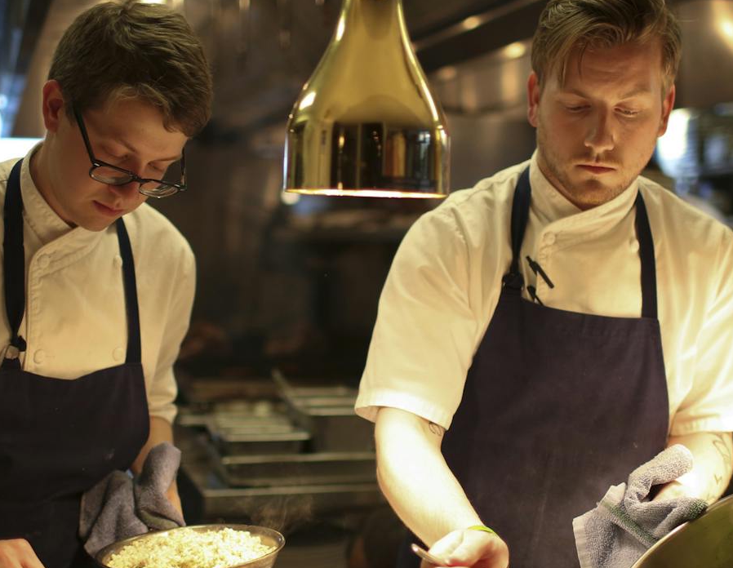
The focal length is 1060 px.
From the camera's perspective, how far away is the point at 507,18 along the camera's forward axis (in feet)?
9.80

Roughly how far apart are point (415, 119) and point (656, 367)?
836 millimetres

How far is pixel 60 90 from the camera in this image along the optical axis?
162cm

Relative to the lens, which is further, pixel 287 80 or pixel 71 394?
pixel 287 80

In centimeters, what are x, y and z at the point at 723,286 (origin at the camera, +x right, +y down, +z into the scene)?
(64, 1, 194)

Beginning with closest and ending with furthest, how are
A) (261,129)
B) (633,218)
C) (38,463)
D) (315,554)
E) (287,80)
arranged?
(38,463) → (633,218) → (315,554) → (287,80) → (261,129)

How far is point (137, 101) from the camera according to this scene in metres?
1.55

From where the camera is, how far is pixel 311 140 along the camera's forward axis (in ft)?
4.17

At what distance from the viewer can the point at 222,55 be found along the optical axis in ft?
11.9

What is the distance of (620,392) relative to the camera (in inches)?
73.5

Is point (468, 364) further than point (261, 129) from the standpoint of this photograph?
No

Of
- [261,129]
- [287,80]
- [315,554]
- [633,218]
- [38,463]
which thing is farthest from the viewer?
[261,129]

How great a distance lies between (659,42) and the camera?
1.72 m

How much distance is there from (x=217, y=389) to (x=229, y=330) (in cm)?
81

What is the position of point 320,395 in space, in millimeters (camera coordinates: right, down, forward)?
(-165, 396, 3748)

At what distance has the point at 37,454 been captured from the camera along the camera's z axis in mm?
1656

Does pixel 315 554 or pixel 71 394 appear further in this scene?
pixel 315 554

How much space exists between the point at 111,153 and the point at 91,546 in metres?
0.62

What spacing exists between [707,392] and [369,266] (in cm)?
309

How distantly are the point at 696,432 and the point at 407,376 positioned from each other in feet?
1.78

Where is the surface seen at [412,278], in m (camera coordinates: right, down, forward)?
(0.08, -0.01, 1.84)

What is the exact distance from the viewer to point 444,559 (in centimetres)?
137

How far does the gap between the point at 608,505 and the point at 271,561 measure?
0.47 m
